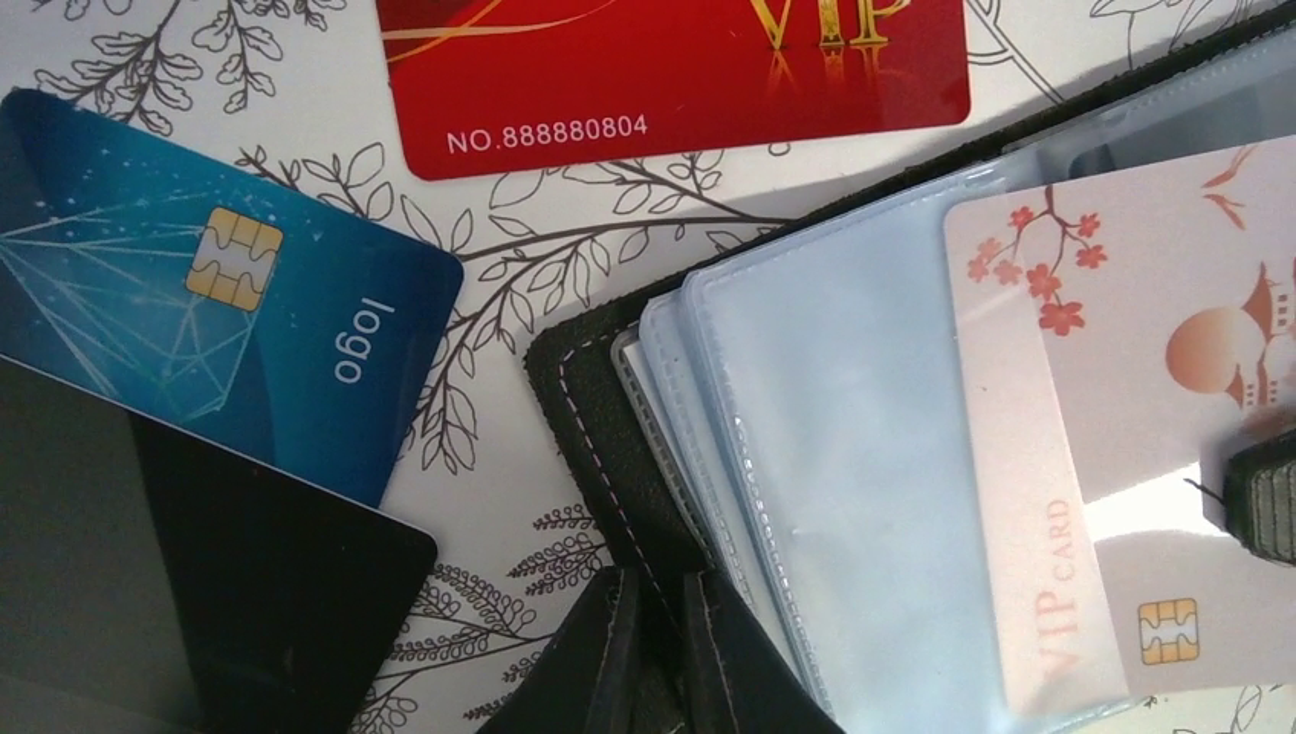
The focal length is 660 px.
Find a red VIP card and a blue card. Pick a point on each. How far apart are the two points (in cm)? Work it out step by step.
Red VIP card: pixel (555, 83), depth ≈ 8.9 cm
Blue card: pixel (231, 306), depth ≈ 8.2 cm
Offset across the image ≈ 5.0 cm
Depth offset = 8.9 − 8.2 = 0.7 cm
Straight-line distance = √(offset across the image² + depth offset²) = √(5.0² + 0.7²) = 5.0 cm
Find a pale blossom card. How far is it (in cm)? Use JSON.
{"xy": [1122, 271], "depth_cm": 9.3}
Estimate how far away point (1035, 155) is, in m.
0.101
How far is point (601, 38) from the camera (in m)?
0.089
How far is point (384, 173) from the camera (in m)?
0.085
